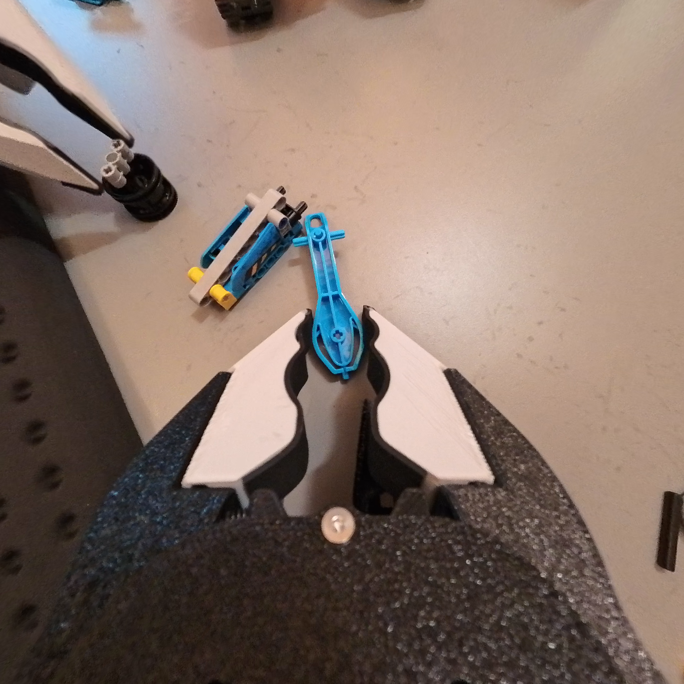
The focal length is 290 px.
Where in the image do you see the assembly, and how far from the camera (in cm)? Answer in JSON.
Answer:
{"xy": [244, 252], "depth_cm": 14.9}

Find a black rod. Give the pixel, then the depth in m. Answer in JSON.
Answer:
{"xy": [670, 533], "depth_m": 0.122}

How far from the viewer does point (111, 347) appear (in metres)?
0.16

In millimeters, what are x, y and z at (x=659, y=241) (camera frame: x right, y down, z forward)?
(176, -56, 159)

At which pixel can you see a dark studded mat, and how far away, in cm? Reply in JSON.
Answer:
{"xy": [33, 370], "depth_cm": 13.4}

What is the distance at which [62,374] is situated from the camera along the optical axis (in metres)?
0.14

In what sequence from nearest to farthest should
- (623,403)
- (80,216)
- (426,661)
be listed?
(426,661) < (623,403) < (80,216)

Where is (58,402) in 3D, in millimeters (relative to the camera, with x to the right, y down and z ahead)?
(-129, 27, 130)

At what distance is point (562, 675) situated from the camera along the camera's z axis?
37 millimetres

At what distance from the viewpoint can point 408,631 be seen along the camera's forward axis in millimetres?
40

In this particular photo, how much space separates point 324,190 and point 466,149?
0.304ft

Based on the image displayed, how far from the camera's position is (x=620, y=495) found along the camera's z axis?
0.424ft

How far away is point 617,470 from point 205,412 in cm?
17.7

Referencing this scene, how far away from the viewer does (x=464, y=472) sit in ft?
0.21

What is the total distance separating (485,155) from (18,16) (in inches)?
9.10

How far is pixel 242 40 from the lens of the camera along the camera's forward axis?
0.21m

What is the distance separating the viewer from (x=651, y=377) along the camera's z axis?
14.1 cm

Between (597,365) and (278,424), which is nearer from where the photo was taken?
(278,424)

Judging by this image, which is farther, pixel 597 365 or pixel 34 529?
pixel 597 365
